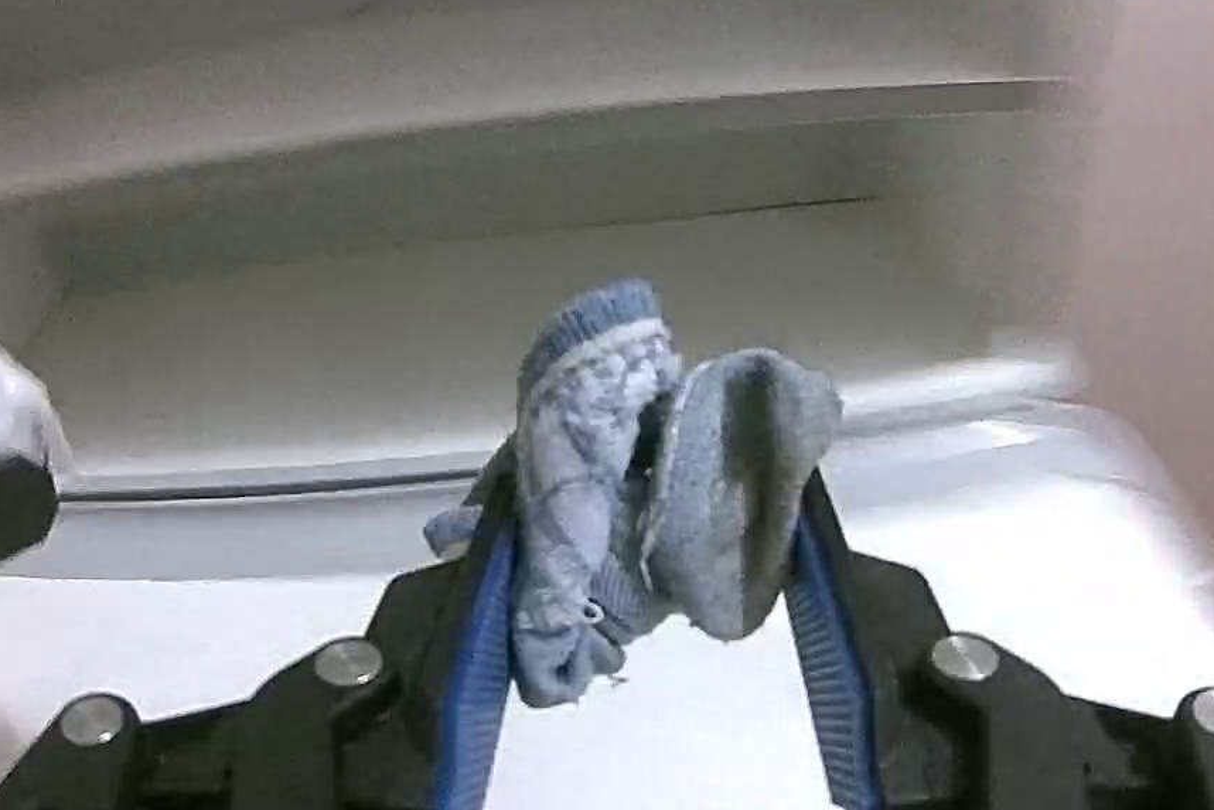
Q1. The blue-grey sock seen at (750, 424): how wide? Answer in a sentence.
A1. The width of the blue-grey sock seen at (750, 424) is 1.9 centimetres.

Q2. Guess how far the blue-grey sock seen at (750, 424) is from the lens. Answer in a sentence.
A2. As far as I can tell, the blue-grey sock seen at (750, 424) is 10.8 centimetres from the camera.

